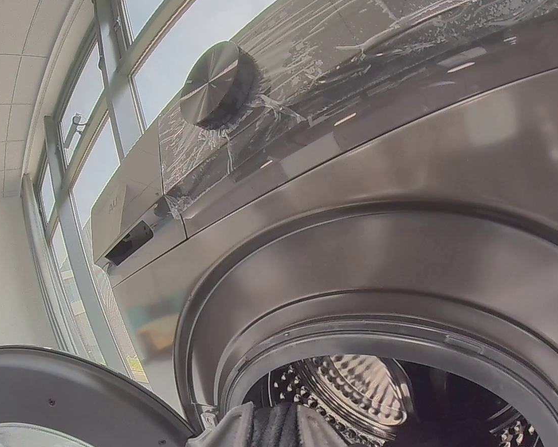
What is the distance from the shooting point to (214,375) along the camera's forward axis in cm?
23.0

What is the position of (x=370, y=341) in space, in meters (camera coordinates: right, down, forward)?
(0.056, 0.068, 0.141)

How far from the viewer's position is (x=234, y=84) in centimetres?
15.4

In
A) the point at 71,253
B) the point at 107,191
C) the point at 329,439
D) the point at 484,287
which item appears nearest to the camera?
the point at 329,439

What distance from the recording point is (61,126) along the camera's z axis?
227.0cm

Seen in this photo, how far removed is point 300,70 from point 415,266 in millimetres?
121

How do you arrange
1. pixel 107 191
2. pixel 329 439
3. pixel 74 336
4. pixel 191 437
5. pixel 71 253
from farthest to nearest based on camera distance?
pixel 74 336, pixel 71 253, pixel 107 191, pixel 191 437, pixel 329 439

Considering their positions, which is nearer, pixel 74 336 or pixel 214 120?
pixel 214 120

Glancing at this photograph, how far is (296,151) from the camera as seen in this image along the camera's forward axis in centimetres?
14.8

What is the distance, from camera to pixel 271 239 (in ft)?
0.56

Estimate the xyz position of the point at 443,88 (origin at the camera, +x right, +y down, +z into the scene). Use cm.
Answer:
(7.6, -6.5, 10.6)

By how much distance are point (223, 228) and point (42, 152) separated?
3.90 metres

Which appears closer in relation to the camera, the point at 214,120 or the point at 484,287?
the point at 484,287

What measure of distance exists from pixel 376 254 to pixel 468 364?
81 millimetres

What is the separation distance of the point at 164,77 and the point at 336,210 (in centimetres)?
152.5

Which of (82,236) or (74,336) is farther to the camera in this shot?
(74,336)

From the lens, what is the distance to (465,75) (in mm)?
100

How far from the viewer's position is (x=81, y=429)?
17.9 centimetres

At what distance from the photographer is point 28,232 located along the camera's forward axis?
265.4 centimetres

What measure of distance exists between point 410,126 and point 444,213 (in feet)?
0.14

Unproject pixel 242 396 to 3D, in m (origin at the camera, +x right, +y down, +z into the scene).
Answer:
(-0.033, 0.157, 0.205)

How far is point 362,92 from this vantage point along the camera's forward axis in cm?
12.4

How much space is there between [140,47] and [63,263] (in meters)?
2.71
